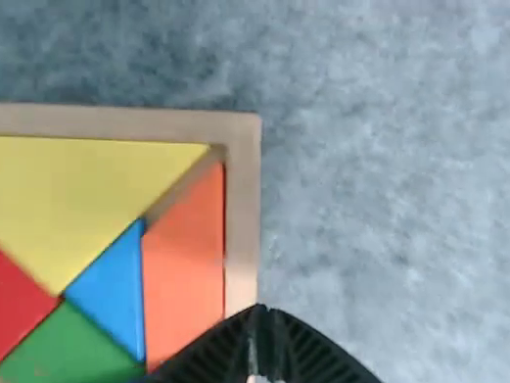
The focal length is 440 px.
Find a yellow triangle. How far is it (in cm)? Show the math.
Pixel: (53, 200)
Opposite edges: (84, 268), (90, 140)
Span in the image = √((90 - 84)² + (268 - 140)²) = 128 px
Physical span ≈ 4.0 cm
Distance from the camera = focal length · physical span / span in the image = 440 · 4.0 / 128 = 13.8 cm
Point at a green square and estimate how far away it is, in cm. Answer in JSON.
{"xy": [68, 361], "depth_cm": 14.7}
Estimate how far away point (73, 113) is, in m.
0.134
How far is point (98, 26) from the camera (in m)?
0.134
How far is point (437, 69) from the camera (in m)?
0.139
